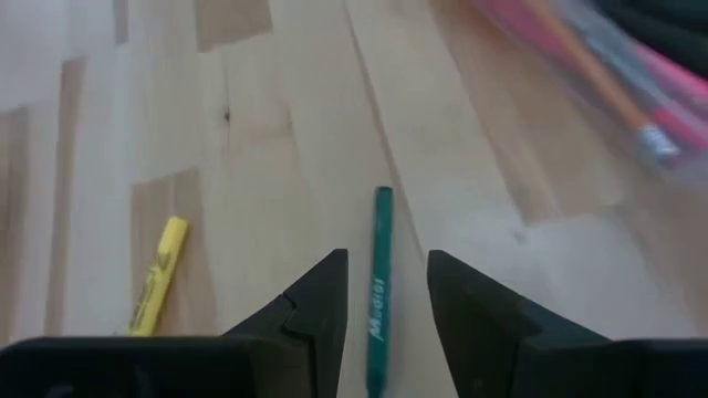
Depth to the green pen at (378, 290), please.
0.148 m from the camera.
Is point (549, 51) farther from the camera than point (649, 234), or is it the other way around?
I'd go with point (549, 51).
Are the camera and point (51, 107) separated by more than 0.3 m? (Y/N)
N
